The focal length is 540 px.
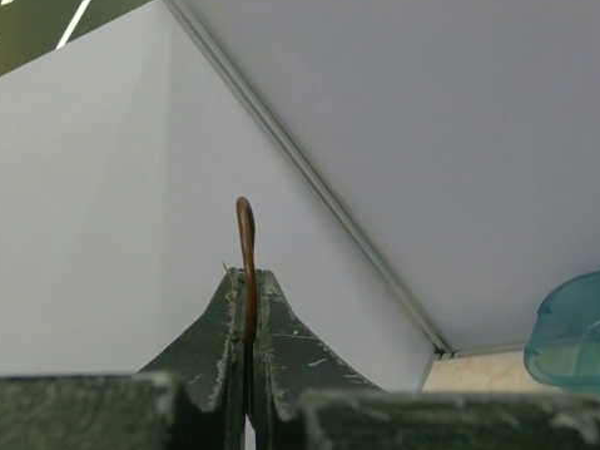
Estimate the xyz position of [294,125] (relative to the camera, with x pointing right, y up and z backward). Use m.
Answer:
(-0.013, 0.200, -1.090)

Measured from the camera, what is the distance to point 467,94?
0.88 meters

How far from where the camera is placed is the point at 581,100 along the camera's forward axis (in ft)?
2.66

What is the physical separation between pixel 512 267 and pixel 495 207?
13.4 centimetres

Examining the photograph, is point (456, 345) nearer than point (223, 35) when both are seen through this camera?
No

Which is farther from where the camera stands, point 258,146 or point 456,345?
point 456,345

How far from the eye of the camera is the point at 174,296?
87.2 cm

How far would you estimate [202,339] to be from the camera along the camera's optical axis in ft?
0.33

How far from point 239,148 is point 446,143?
378 mm

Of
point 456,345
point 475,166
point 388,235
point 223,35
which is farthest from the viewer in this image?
point 456,345

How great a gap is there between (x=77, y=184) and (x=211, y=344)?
0.80 m

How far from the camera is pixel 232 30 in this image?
1.03 metres

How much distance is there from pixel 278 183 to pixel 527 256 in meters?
0.48

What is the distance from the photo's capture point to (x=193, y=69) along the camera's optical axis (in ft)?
3.35

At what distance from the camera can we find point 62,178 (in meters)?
0.81

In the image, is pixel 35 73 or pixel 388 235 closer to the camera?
pixel 35 73

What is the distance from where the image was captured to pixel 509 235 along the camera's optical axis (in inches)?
39.48

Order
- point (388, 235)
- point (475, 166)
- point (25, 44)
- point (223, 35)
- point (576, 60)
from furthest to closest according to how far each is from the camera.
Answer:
point (25, 44), point (388, 235), point (223, 35), point (475, 166), point (576, 60)

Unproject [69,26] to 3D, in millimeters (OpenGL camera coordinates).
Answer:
(-1681, 1442, -3755)

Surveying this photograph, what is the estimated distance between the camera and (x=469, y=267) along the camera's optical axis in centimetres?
108.9

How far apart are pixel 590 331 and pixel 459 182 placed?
1.092ft

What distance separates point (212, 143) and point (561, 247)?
2.103ft

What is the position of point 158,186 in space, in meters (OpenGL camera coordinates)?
(-0.243, 0.067, -0.906)
